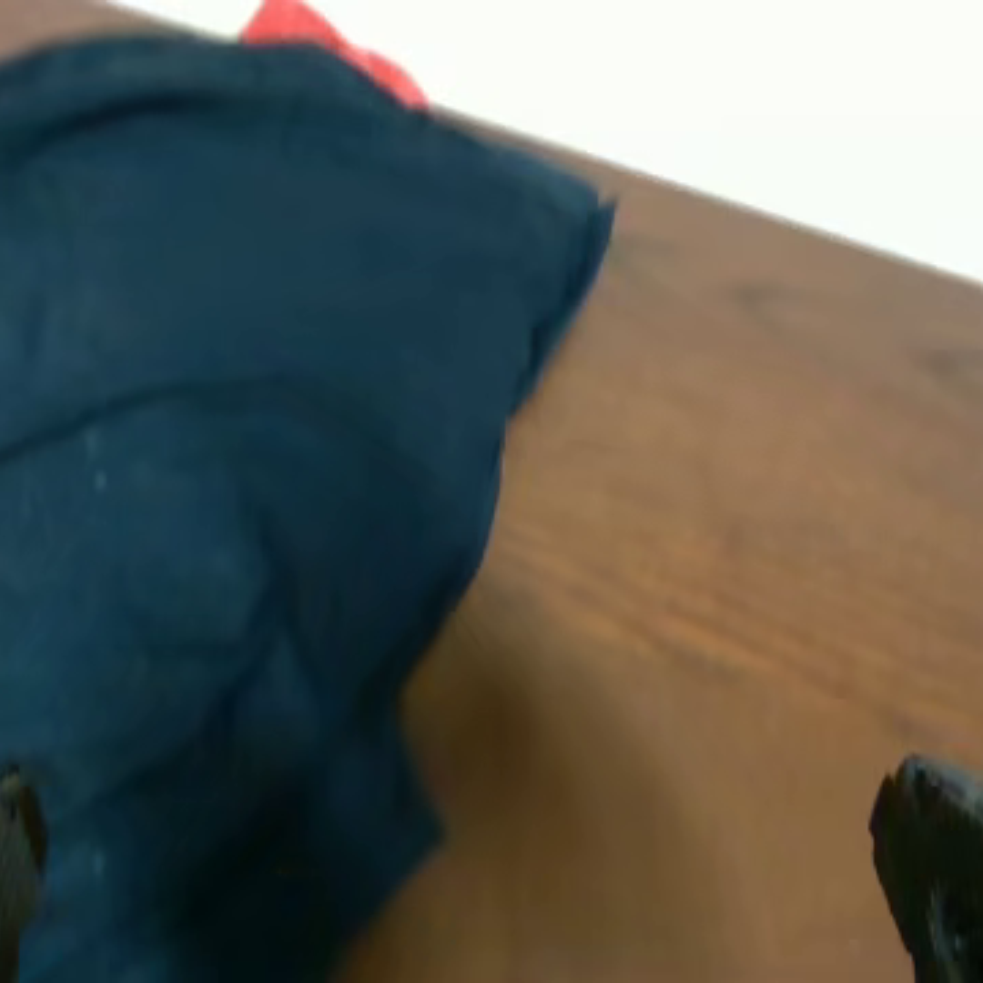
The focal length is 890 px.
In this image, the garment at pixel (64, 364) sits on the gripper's left.
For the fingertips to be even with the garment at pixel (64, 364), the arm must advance eighteen centimetres.
